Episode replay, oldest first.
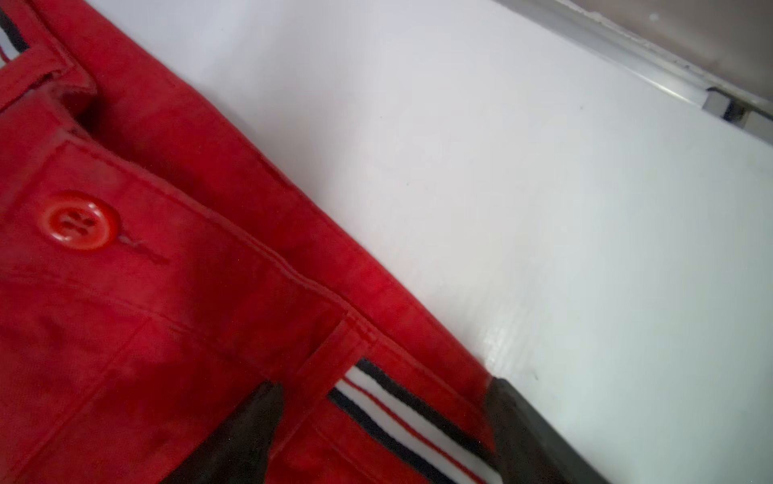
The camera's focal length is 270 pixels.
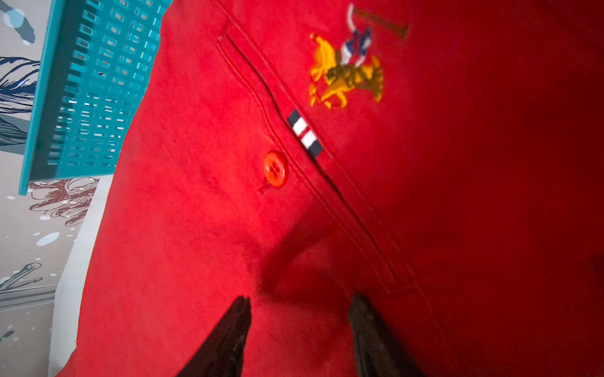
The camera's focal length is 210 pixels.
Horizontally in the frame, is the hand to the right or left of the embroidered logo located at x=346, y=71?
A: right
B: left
B
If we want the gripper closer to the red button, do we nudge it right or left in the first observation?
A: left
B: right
A
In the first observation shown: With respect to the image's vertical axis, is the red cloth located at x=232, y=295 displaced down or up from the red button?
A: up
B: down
B
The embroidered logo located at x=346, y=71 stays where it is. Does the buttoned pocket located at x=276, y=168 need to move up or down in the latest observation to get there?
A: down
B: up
B
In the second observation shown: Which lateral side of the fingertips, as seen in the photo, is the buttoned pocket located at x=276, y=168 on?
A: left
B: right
A
